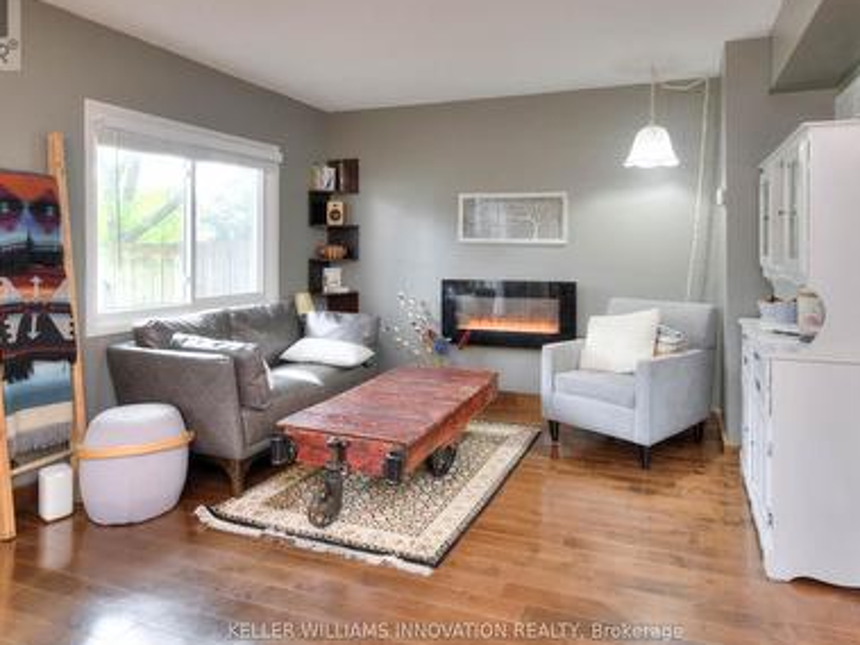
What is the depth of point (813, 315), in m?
2.393
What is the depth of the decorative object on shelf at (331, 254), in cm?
520.3
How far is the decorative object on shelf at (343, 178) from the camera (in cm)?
521.9
